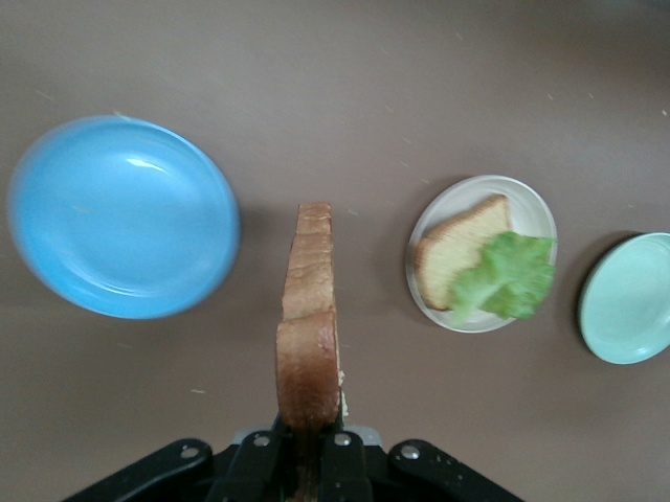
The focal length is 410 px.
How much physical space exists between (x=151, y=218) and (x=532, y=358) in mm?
535

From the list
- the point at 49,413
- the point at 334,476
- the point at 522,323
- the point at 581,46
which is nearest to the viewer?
the point at 334,476

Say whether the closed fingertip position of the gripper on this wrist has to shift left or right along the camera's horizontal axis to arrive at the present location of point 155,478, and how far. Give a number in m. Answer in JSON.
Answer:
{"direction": "left", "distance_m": 0.034}

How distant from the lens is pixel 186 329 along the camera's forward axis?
45.9cm

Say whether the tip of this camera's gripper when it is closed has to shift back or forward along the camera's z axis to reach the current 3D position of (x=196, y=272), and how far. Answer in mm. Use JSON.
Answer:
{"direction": "forward", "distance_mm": 268}

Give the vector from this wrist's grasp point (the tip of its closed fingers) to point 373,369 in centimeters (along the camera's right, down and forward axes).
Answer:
(5.5, 8.6, 36.4)

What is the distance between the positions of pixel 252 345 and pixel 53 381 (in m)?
0.216

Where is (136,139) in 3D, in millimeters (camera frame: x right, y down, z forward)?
(-192, -111, 384)

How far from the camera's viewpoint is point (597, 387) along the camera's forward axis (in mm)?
628

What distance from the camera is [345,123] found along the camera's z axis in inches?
17.38

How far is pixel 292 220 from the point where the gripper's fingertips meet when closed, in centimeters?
31.0

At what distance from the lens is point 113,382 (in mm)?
455

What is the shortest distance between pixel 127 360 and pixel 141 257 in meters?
0.124

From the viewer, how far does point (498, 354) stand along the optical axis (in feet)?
1.864

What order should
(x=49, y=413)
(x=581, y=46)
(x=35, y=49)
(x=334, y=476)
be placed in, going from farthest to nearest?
(x=581, y=46), (x=49, y=413), (x=35, y=49), (x=334, y=476)

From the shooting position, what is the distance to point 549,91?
48.4 cm

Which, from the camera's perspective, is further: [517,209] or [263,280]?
[517,209]

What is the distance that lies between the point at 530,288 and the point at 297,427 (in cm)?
46.0

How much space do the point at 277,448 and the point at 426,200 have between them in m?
0.409

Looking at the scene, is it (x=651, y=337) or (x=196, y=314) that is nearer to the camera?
(x=196, y=314)

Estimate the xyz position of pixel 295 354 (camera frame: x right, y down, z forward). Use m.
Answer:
(-0.013, 0.029, 0.119)

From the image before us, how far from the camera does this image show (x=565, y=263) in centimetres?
55.5

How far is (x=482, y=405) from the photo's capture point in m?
0.584

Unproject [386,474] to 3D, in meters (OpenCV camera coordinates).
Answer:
(0.013, 0.059, 0.109)

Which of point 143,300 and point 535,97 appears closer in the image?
point 143,300

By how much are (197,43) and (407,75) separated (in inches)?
8.64

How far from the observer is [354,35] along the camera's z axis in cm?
42.0
